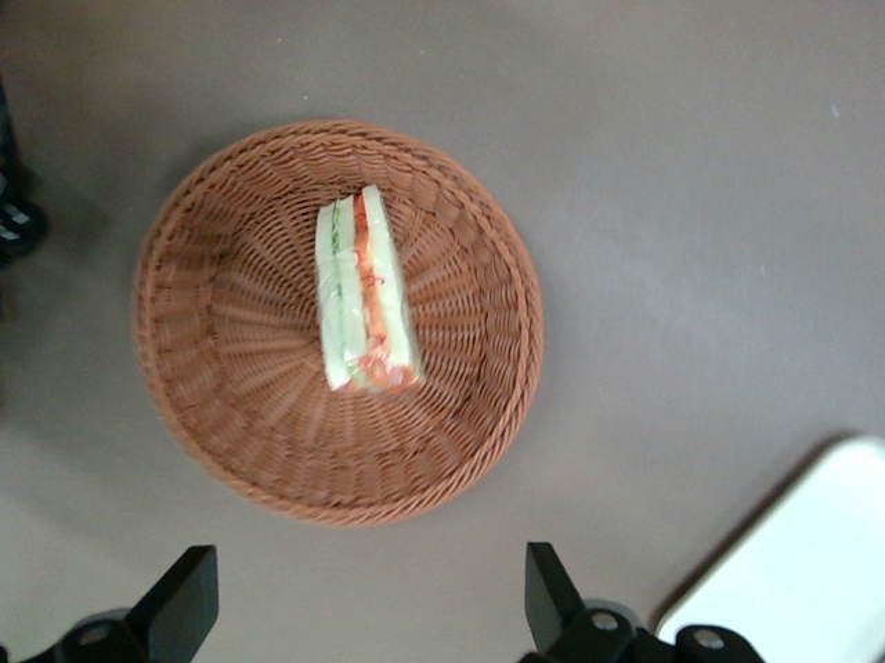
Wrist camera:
Q1. Can the hand, opened 70 centimetres, get around the basket?
a. No
b. Yes
A1. b. Yes

Q2. Tell me the distance from the camera to the basket.
a. 43 centimetres
b. 124 centimetres
c. 61 centimetres
d. 87 centimetres
A2. a. 43 centimetres

Q3. What depth does the camera see the sandwich at?
a. 16 centimetres
b. 4 centimetres
c. 32 centimetres
d. 8 centimetres
A3. c. 32 centimetres

